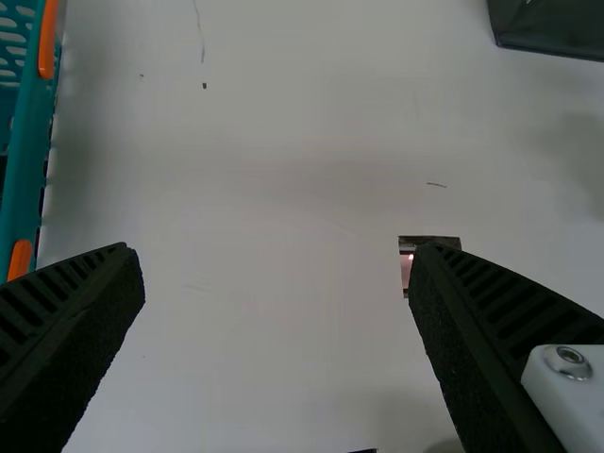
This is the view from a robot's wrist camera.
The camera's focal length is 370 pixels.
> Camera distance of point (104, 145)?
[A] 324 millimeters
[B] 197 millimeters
[A]
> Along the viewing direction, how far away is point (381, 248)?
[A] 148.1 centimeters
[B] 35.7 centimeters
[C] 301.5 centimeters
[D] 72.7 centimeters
[B]
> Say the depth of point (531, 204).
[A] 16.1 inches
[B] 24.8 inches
[A]
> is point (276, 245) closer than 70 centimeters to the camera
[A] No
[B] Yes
[B]
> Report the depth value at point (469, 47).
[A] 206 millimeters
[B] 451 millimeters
[B]
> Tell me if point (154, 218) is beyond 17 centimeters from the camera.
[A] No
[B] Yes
[B]
